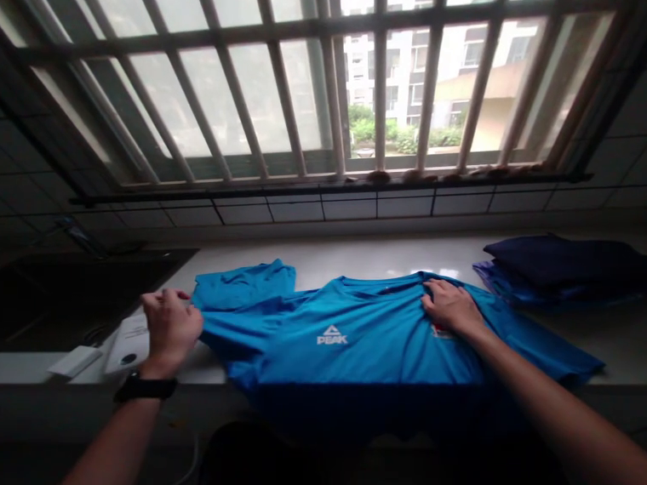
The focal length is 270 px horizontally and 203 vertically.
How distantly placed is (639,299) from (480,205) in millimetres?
406

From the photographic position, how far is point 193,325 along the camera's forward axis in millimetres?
383

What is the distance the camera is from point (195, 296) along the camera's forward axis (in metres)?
0.543

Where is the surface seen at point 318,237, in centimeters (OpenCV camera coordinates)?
(-1.1, -1.9, 80.4)

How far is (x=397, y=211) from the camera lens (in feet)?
2.411

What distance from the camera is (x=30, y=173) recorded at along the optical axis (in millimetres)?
747

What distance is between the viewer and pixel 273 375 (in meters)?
0.387

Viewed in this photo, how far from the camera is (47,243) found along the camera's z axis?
0.777 m

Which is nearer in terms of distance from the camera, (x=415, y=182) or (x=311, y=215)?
(x=415, y=182)

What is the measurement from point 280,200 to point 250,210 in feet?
0.316

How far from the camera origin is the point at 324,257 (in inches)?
31.22

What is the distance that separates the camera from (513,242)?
0.503 meters

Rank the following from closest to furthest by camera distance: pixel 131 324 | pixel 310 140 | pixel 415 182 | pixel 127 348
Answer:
pixel 127 348 → pixel 131 324 → pixel 415 182 → pixel 310 140

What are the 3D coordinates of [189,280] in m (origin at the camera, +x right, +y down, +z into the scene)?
(-0.316, 0.122, 0.658)

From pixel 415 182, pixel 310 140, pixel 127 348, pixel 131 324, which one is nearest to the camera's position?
pixel 127 348

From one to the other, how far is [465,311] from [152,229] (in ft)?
2.848

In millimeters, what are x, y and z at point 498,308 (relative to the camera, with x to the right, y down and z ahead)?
(313, 156, 447)

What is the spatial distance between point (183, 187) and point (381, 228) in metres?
0.557

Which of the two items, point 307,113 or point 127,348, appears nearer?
point 127,348

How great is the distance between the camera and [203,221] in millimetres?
813

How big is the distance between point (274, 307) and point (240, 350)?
0.116m

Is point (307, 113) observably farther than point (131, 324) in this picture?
Yes

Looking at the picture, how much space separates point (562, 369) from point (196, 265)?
0.785 meters
